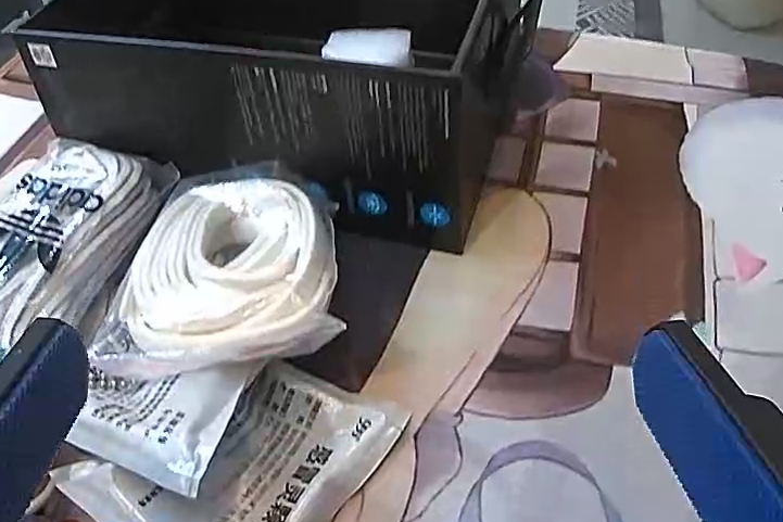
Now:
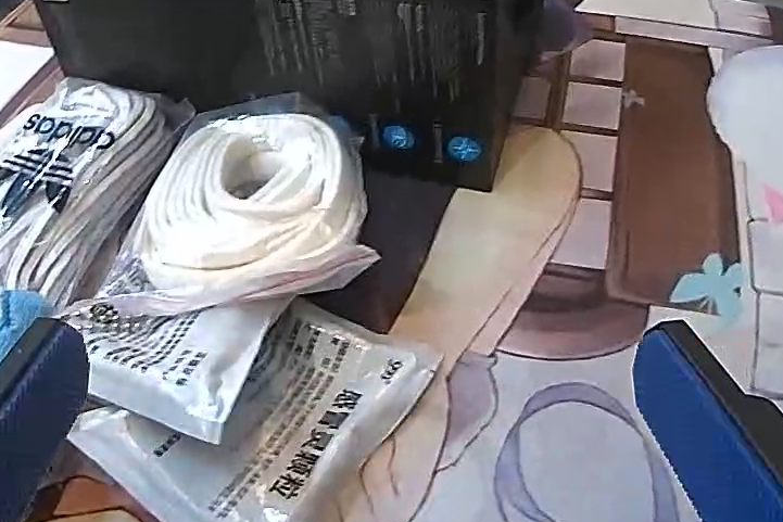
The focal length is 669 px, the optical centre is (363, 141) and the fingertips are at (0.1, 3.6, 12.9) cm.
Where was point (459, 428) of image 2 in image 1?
[425, 483]
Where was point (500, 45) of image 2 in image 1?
[465, 121]
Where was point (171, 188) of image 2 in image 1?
[154, 254]
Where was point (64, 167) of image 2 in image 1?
[55, 229]
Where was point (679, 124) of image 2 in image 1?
[650, 183]
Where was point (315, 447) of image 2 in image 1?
[288, 500]
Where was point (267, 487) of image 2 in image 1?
out of view
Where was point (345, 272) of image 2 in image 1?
[316, 339]
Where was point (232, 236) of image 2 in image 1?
[211, 303]
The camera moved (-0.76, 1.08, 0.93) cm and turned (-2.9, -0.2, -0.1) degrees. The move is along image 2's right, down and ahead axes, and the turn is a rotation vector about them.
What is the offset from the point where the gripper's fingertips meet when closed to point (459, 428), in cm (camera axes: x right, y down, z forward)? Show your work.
In image 1: (425, 483)
Lens distortion: significant, but it mostly cancels in the depth
Corrected for the turn = (425, 483) rotated by (2.9, 0.2, 0.1) degrees = (425, 442)
Shift in x = 425 - 459 = -34 px
Pixels from centre = 425 - 363 = 62 px
Depth = (focal length * move right - pixels from centre * move ahead) / shift = (669 * (-0.76) - 62 * 0.93) / (-34) = (-508.44 - 57.66) / (-34) = -566.1 / (-34) = 16.7 cm
Right of the camera: about 2.6 cm
Down from the camera: about 7.7 cm
From the fingertips = (right, down, depth) - fingertips = (2.6, 7.7, 16.7) - (0.1, 3.6, 12.9) = (2.5, 4.1, 3.8) cm
Is that point where the fingertips would close? no
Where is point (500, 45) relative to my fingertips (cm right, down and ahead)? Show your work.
In image 1: (465, 121)
Lens distortion: small
Corrected for the turn = (465, 121) rotated by (2.9, 0.2, 0.1) degrees = (468, 87)
Shift in y = 87 - 45 = 42 px
Pixels from centre = 87 - 141 = -54 px
Depth = (focal length * move down - pixels from centre * move ahead) / shift = (669 * 1.08 - (-54) * 0.93) / 42 = (722.52 - (-50.22)) / 42 = 772.74 / 42 = 18.4 cm
Right of the camera = (x - centre x) * depth / focal length = (500 - 363) * 18.4 / 669 = 3.8 cm
Down from the camera = (y - centre y) * depth / focal length = (45 - 141) * 18.4 / 669 = -2.6 cm
From the fingertips = (right, down, depth) - fingertips = (3.8, -2.6, 18.4) - (0.1, 3.6, 12.9) = (3.7, -6.2, 5.5) cm
Is that point where the fingertips would close? no
